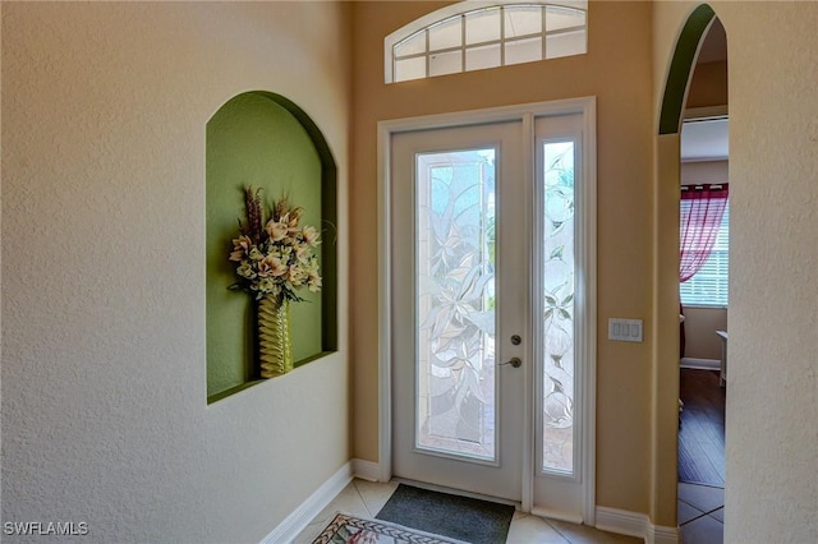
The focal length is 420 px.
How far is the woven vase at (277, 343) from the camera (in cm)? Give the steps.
Edge pixels: (270, 297), (275, 377)
Actual size ≈ 38.9 cm
Size in pixels = √((275 - 270)² + (377 - 297)²) = 80 px
Distance from the camera = focal length · actual size / size in pixels = 420 · 38.9 / 80 = 204.2 cm
